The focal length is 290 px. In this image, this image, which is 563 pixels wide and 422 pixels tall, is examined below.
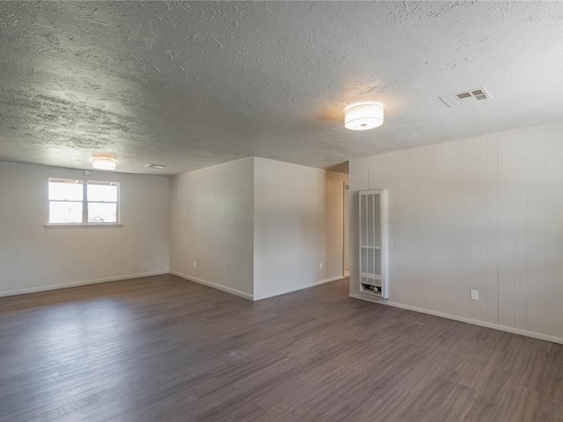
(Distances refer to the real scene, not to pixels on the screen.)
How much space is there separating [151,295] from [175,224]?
7.40 ft

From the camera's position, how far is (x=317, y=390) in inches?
92.2

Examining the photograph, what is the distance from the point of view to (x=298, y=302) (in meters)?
4.74

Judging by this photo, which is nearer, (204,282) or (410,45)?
(410,45)

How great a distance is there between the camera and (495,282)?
11.9 feet

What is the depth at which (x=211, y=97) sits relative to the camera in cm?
248

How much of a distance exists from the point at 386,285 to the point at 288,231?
1.94 m

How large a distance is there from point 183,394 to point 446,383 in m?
2.18

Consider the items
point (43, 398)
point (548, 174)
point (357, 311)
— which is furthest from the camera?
point (357, 311)

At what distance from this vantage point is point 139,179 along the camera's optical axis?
696 centimetres

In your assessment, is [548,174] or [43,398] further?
[548,174]

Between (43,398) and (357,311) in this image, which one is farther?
(357,311)

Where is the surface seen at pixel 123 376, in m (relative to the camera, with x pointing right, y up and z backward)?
(-1.42, -1.48, -2.57)

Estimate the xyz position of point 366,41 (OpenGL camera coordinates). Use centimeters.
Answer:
(51, 101, -171)

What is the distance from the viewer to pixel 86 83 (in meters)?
2.21

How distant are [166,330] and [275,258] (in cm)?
220

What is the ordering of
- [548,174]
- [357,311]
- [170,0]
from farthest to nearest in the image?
[357,311], [548,174], [170,0]

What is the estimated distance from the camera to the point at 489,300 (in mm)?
3659

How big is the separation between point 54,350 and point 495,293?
16.9 feet

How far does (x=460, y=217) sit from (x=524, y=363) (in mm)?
1779

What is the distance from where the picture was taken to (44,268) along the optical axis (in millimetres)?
5650

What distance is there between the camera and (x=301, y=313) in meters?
4.20

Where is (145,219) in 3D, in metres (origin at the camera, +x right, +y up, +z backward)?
(-3.34, -0.22, -7.06)
